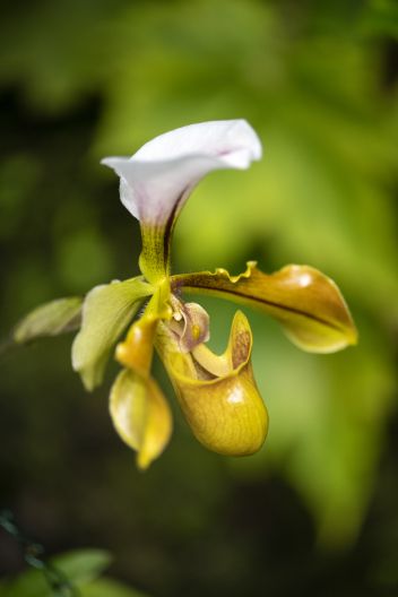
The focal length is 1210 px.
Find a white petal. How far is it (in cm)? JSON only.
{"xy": [181, 165], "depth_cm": 21.6}
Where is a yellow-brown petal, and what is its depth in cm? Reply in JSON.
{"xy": [285, 302], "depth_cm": 24.5}
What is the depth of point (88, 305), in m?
0.236
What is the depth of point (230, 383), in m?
0.237
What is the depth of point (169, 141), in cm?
22.0
